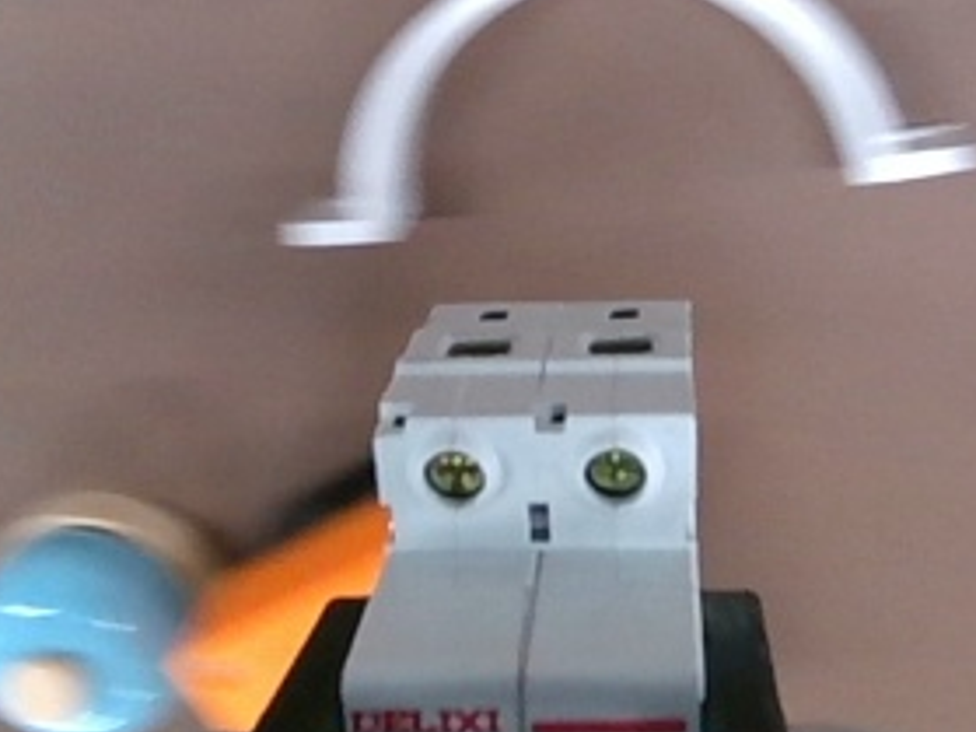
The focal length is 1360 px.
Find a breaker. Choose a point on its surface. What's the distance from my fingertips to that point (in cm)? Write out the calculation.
Where the fingertips would meet: pixel (538, 663), depth ~ 16.4 cm
Breaker: pixel (522, 691), depth ~ 13.2 cm
Forward = object depth - fingertip depth = 13.2 - 16.4 = -3.2 cm
Right of the fingertips ~ 0.1 cm
Down from the fingertips ~ -0.9 cm
Distance = sqrt(forward**2 + right**2 + down**2) = sqrt((-3.2)**2 + 0.1**2 + (-0.9)**2) = 3.3 cm
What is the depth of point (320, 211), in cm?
32.4
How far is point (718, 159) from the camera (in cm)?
31.9
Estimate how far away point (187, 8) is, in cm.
31.9
